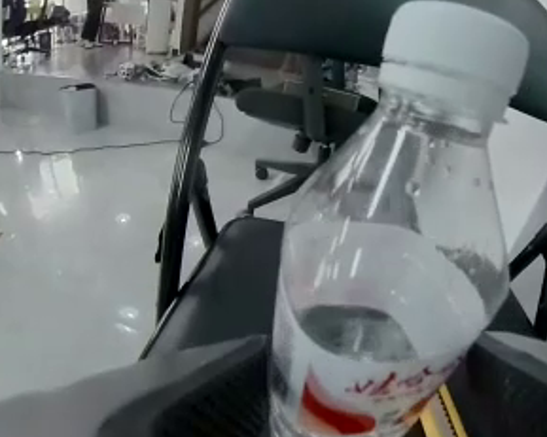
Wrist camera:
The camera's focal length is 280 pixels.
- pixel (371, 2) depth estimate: 23.7 cm
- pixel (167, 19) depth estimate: 305.0 cm
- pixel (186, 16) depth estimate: 288.9 cm
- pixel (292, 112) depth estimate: 82.9 cm
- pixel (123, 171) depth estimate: 134.0 cm
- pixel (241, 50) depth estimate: 28.0 cm
